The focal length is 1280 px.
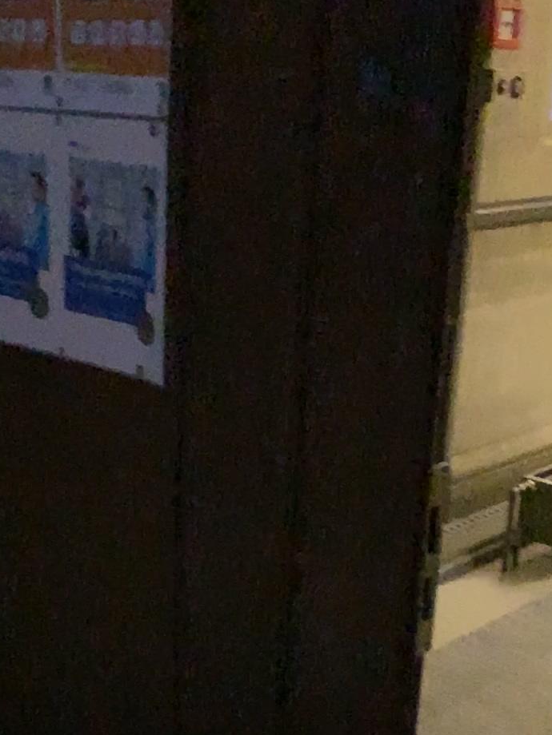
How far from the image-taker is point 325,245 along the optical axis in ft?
4.42

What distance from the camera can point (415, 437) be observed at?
1.30 metres

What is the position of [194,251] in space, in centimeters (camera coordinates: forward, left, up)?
(147, 9, 13)

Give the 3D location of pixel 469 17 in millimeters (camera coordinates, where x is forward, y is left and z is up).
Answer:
(1205, -174, 314)

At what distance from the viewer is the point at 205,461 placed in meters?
1.51

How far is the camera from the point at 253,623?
4.88 ft

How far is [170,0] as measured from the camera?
1.44 metres

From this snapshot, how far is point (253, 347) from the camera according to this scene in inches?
56.0

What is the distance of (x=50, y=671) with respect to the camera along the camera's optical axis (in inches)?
70.8

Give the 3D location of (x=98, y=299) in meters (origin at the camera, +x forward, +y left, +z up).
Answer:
(1.61, 0.22, 0.08)

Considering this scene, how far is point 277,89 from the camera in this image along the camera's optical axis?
4.45 feet

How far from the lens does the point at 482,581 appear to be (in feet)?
13.4
